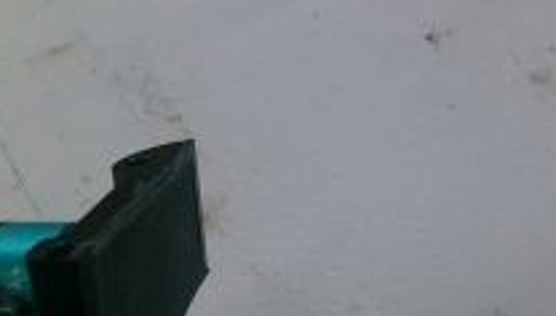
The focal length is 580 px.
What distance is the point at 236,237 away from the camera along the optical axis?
200 millimetres

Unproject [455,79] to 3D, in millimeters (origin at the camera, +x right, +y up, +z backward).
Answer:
(73, 32, -231)

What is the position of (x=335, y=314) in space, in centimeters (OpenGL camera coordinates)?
(1.8, -4.7, -17.4)

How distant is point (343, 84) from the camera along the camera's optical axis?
0.790 feet

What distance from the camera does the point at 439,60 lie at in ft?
0.79

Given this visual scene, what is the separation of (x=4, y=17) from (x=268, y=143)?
0.18 meters

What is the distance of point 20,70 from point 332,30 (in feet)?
0.48

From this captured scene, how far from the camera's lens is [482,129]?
21.0 centimetres

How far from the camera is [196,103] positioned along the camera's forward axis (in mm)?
250

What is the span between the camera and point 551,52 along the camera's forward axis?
0.23 meters

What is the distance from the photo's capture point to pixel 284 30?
0.27m

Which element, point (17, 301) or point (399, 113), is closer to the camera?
point (17, 301)

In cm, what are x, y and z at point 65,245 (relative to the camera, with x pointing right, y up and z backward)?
(-2.5, -1.1, -7.4)

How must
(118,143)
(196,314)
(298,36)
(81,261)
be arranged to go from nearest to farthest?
(81,261) → (196,314) → (118,143) → (298,36)

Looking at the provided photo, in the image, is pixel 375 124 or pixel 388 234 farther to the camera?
pixel 375 124

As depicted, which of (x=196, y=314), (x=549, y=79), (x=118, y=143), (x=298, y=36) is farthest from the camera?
(x=298, y=36)

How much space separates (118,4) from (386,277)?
209mm

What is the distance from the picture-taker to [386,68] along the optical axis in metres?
0.24

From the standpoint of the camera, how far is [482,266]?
17.4 cm

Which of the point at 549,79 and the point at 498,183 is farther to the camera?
the point at 549,79

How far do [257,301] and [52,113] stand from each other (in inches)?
5.29

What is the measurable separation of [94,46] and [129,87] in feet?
0.13
